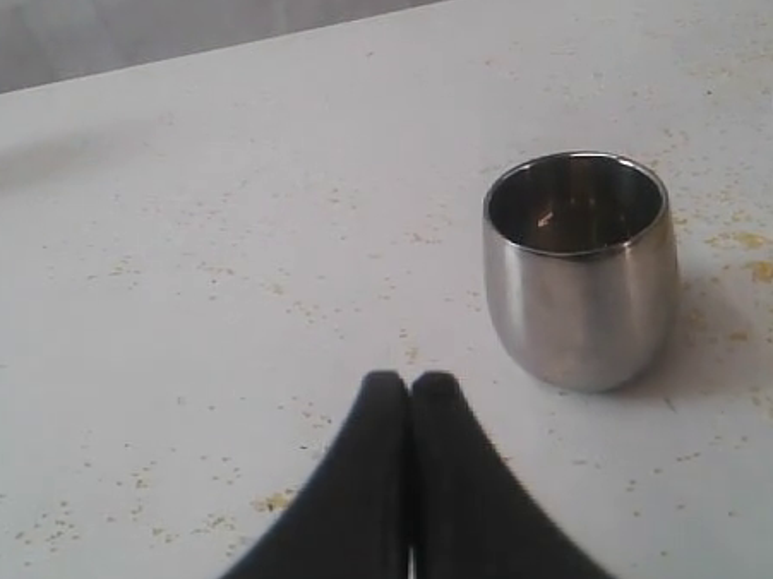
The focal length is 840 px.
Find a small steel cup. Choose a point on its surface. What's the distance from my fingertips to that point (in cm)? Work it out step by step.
Where the fingertips would meet: pixel (408, 434), depth: about 12.0 cm
Small steel cup: pixel (576, 273), depth: about 28.3 cm
Ahead = object depth - fingertip depth = 28.3 - 12.0 = 16.3 cm
Right of the fingertips: about 5.9 cm
Down from the fingertips: about -1.0 cm
Distance = sqrt(ahead^2 + right^2 + down^2) = sqrt(16.3^2 + 5.9^2 + (-1.0)^2) = 17.4 cm
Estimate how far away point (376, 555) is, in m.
0.073
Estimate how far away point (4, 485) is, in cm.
33.7
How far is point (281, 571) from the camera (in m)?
0.071
